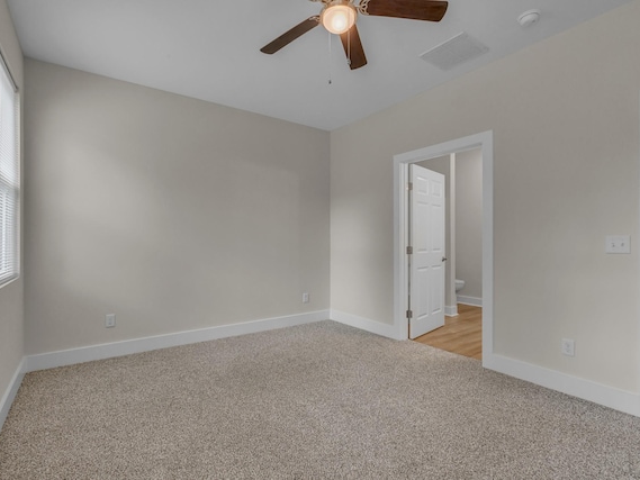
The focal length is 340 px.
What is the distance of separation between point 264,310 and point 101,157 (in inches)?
93.9

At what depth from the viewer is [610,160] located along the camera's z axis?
93.7 inches

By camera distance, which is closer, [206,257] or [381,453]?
[381,453]

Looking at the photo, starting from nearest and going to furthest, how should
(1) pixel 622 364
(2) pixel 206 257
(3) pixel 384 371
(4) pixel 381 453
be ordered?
1. (4) pixel 381 453
2. (1) pixel 622 364
3. (3) pixel 384 371
4. (2) pixel 206 257

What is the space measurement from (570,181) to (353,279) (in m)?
2.54

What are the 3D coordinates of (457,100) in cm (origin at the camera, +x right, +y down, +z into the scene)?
(128, -131, 327)

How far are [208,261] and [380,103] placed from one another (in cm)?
261

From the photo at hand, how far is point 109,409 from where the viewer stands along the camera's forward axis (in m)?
2.22

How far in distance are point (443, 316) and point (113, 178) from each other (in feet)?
13.6

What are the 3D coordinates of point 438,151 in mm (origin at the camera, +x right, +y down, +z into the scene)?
(1171, -886, 3458)

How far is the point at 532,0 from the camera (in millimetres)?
2232

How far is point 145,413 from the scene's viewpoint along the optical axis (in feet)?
7.17

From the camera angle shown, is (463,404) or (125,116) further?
(125,116)

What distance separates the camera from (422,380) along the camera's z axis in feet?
9.12

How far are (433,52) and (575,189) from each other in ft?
4.90

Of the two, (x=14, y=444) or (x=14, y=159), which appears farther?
(x=14, y=159)

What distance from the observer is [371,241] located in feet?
13.8

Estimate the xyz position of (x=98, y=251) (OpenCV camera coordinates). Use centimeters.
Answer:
(-206, 10, 311)

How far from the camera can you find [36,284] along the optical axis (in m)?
2.82

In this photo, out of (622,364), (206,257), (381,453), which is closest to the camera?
(381,453)

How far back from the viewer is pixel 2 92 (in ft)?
7.46

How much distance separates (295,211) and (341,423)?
282cm

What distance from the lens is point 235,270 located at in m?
3.95
